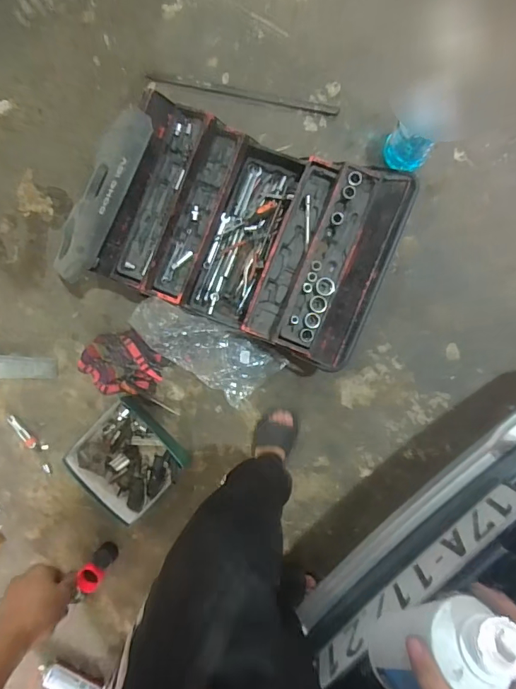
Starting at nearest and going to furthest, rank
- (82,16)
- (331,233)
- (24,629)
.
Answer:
(24,629) → (331,233) → (82,16)

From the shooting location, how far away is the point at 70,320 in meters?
1.324

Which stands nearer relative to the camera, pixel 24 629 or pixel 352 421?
pixel 24 629

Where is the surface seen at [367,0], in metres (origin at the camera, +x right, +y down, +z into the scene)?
(0.301, -0.947, 1.230)

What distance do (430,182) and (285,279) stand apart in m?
0.493

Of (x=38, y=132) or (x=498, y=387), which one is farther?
(x=38, y=132)

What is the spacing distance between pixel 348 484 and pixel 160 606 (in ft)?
2.870

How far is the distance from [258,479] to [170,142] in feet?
2.847

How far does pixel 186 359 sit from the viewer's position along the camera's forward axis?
1.286 meters

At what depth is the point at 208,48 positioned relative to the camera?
4.253ft

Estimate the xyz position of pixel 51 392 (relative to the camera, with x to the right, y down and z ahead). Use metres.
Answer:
(-0.617, 0.142, 1.333)

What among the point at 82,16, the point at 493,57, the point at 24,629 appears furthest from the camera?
the point at 82,16

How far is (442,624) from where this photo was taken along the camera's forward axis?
1.137 ft

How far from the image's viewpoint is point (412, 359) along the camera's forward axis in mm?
1239

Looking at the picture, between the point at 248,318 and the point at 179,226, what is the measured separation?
30.7 cm

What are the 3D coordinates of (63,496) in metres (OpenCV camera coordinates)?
(-0.592, 0.461, 1.356)

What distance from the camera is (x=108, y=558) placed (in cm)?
131.5

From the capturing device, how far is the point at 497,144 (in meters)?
1.221

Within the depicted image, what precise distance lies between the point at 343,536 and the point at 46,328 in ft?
3.470

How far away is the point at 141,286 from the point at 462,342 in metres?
0.876

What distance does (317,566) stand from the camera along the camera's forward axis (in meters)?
1.266

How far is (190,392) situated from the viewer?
1306 millimetres

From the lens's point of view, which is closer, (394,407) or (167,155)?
(167,155)
